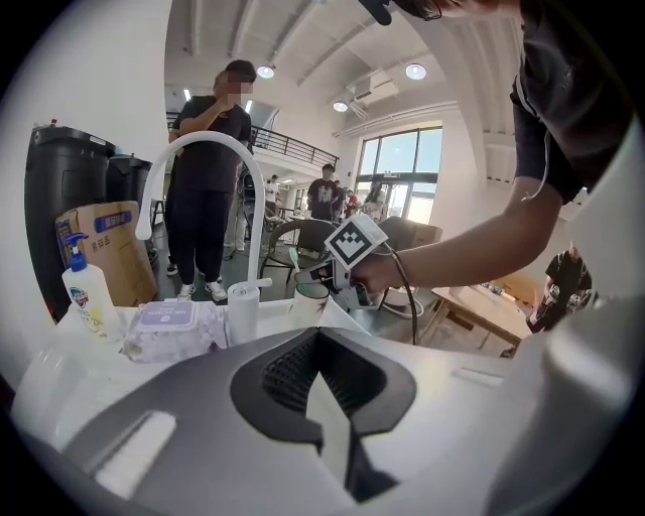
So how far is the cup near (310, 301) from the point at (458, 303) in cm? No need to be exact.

98 centimetres

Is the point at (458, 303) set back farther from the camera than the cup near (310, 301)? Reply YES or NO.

YES

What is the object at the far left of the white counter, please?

A white pump bottle with a blue top

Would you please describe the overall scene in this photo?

This is a wide-angle view of a bright indoor space with white walls, a high ceiling and large windows in the background. In front is a white sink area with a curved faucet and several toiletry items, and a person's arm reaches in from the right holding a device with a black-and-white marker. Other people are standing further back in the room.

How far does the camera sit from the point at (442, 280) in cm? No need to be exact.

20 centimetres

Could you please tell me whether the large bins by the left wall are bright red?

No, the large bins by the left wall are black.

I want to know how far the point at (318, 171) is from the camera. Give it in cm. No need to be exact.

568 centimetres

